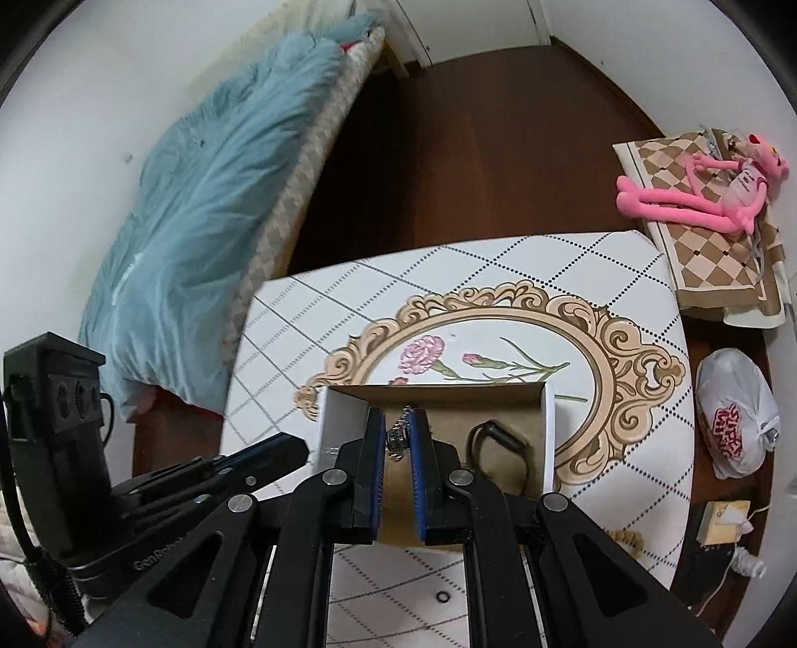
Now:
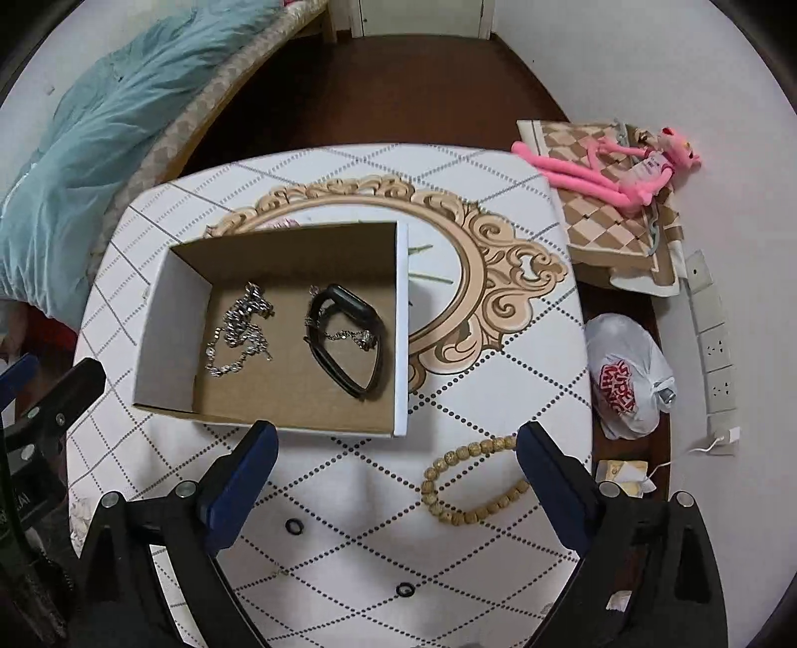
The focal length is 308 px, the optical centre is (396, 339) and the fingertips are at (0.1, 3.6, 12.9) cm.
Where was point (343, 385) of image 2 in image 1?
[506, 508]
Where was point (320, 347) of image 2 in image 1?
[477, 469]
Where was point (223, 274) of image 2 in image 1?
[382, 399]
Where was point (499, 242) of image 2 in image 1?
[627, 351]
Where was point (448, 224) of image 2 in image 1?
[581, 336]
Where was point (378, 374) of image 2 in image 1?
[525, 484]
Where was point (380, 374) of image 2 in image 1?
[527, 484]
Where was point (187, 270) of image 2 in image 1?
[347, 400]
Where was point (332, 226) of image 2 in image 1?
[489, 388]
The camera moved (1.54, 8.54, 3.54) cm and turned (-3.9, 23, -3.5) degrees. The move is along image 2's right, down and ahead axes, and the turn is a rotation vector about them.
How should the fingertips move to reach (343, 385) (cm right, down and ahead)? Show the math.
Match in image 1: (506, 508)
Lens distortion: too large to triangulate
Estimated depth ≈ 20.4 cm
Right of the camera = (x - centre x) · depth / focal length = (343 - 396) · 20.4 / 308 = -3.5 cm
Down from the camera = (y - centre y) · depth / focal length = (385 - 339) · 20.4 / 308 = 3.0 cm
Offset = (right, down, depth) - fingertips = (-3.5, 3.0, 20.4) - (0.1, 3.6, 12.9) = (-3.6, -0.6, 7.5) cm
Between the fingers? no
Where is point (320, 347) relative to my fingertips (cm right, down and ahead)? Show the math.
Match in image 1: (477, 469)
Lens distortion: too large to triangulate
Estimated depth ≈ 20.6 cm
Right of the camera = (x - centre x) · depth / focal length = (320 - 396) · 20.6 / 308 = -5.1 cm
Down from the camera = (y - centre y) · depth / focal length = (347 - 339) · 20.6 / 308 = 0.5 cm
Offset = (right, down, depth) - fingertips = (-5.1, 0.5, 20.6) - (0.1, 3.6, 12.9) = (-5.2, -3.1, 7.7) cm
Between the fingers? no
